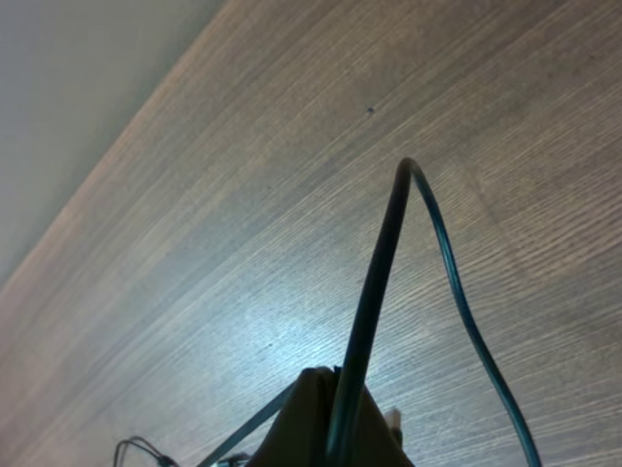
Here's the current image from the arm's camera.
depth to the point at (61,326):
57.3 centimetres.
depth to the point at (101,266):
52.8 centimetres.
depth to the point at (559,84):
25.1 centimetres.
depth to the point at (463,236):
27.9 centimetres.
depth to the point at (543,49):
25.7 centimetres.
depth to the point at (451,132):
28.8 centimetres.
